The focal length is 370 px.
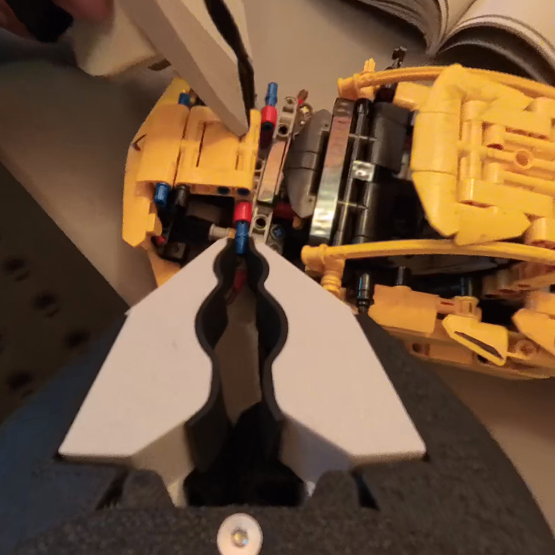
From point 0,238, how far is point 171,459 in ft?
0.46

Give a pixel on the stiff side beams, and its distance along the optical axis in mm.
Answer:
(522, 333), 138 mm

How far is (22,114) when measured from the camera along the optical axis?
0.19 m

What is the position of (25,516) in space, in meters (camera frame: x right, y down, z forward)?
(-0.038, 0.036, 0.052)

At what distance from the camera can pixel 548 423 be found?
17.5 cm

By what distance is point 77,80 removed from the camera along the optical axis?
0.20m

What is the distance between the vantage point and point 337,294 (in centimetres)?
13.9

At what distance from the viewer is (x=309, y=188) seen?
148 mm

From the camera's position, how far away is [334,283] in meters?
0.14

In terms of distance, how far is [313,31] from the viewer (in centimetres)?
22.9

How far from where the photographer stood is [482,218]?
0.398 ft

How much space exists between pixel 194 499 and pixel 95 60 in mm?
176

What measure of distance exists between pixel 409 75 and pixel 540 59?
10.8 cm

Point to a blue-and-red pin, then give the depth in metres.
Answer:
(241,228), 0.147 metres

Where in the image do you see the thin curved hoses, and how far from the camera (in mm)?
(426,247), 124 mm

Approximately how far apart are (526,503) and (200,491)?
0.351 ft

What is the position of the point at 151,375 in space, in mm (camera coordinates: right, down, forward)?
(-27, 21, 76)
